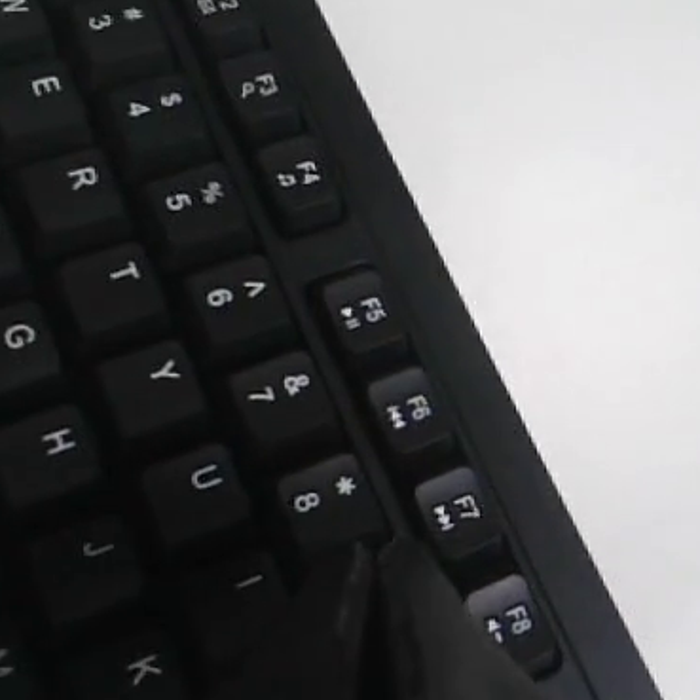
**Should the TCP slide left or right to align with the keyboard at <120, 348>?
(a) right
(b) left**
b

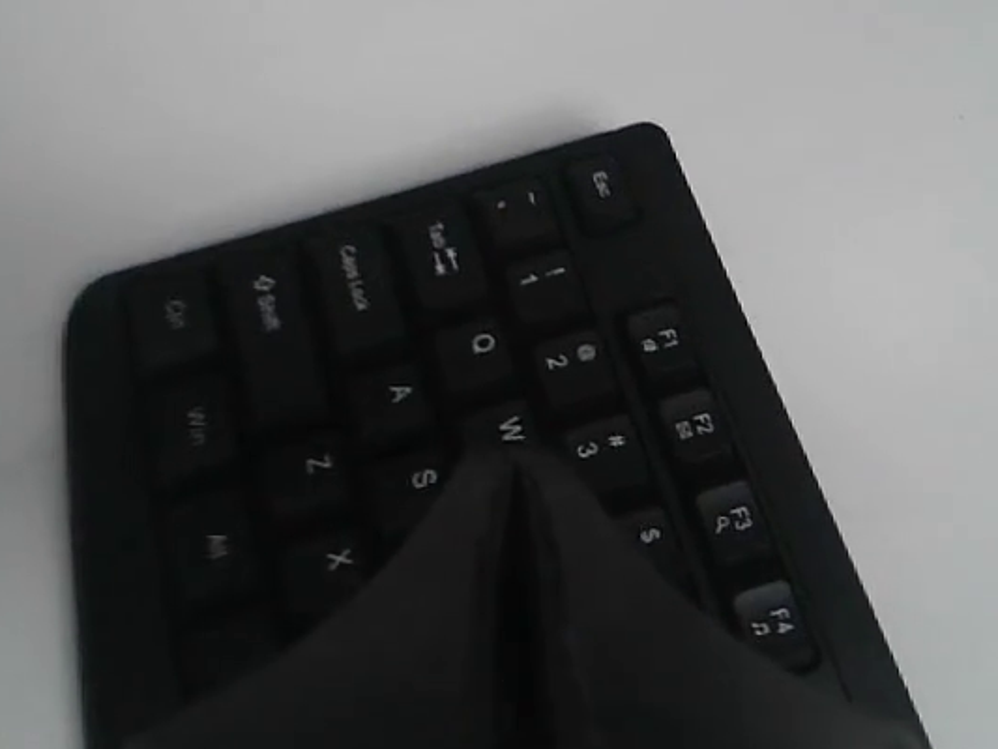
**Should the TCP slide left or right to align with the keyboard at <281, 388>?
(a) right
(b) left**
b

